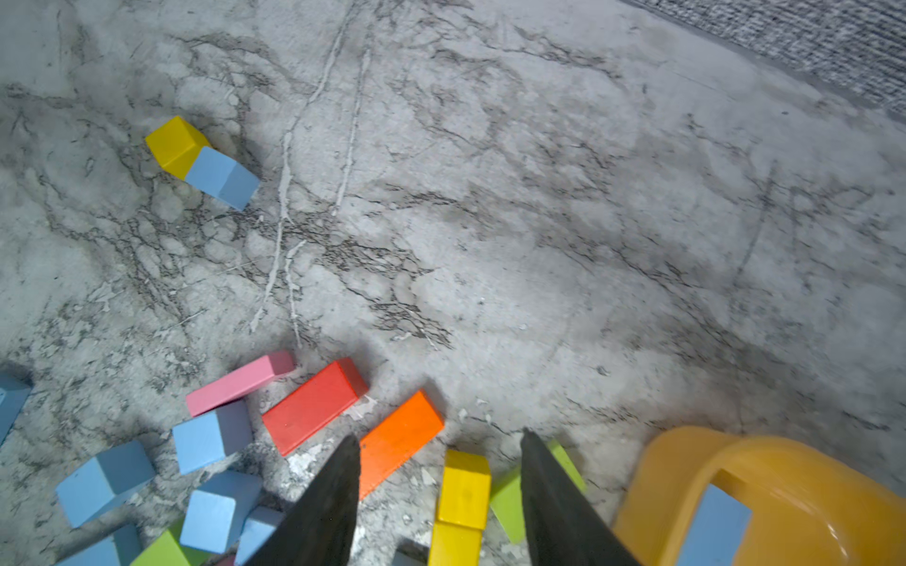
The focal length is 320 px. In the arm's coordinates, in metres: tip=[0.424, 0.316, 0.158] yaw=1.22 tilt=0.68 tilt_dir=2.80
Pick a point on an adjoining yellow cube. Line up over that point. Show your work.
Adjoining yellow cube: at (467, 470)
Going straight down, the gripper lands at: (445, 392)
Error right in the picture ≈ 0.015 m
Error up in the picture ≈ -0.040 m
Picture right, in the arm's axes = (cos(yaw), sin(yaw)) = (cos(1.22), sin(1.22)) = (0.344, 0.939)
Picture up, in the arm's axes = (-sin(yaw), cos(yaw)) = (-0.939, 0.344)
Move = error right × picture right + error up × picture up = 0.015 × (0.344, 0.939) + (-0.040) × (-0.939, 0.344) = (0.043, 0.000) m
Target = tip + move = (0.424, 0.316) + (0.043, 0.000) = (0.467, 0.316) m
Length of the move = √(0.043² + 0.000²) = 0.043 m
Lined up before moving (within 0.02 m)? 0.043 ≥ 0.02, so no
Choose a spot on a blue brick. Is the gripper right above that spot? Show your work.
Blue brick: at (222, 502)
Going straight down, the gripper lands at: (445, 392)
Error right in the picture ≈ -0.140 m
Error up in the picture ≈ -0.060 m
Picture right, in the arm's axes = (cos(yaw), sin(yaw)) = (cos(1.22), sin(1.22)) = (0.344, 0.939)
Picture up, in the arm's axes = (-sin(yaw), cos(yaw)) = (-0.939, 0.344)
Move = error right × picture right + error up × picture up = -0.140 × (0.344, 0.939) + (-0.060) × (-0.939, 0.344) = (0.008, -0.152) m
Target = tip + move = (0.424, 0.316) + (0.008, -0.152) = (0.432, 0.164) m
Length of the move = √(0.008² + (-0.152)²) = 0.152 m
Lined up (within 0.02 m)? 0.152 ≥ 0.02, so no
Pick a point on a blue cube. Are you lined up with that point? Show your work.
Blue cube: at (215, 435)
Going straight down, the gripper lands at: (445, 392)
Error right in the picture ≈ -0.149 m
Error up in the picture ≈ -0.023 m
Picture right, in the arm's axes = (cos(yaw), sin(yaw)) = (cos(1.22), sin(1.22)) = (0.344, 0.939)
Picture up, in the arm's axes = (-sin(yaw), cos(yaw)) = (-0.939, 0.344)
Move = error right × picture right + error up × picture up = -0.149 × (0.344, 0.939) + (-0.023) × (-0.939, 0.344) = (-0.030, -0.148) m
Target = tip + move = (0.424, 0.316) + (-0.030, -0.148) = (0.394, 0.168) m
Length of the move = √((-0.030)² + (-0.148)²) = 0.151 m
Lined up (within 0.02 m)? 0.151 ≥ 0.02, so no
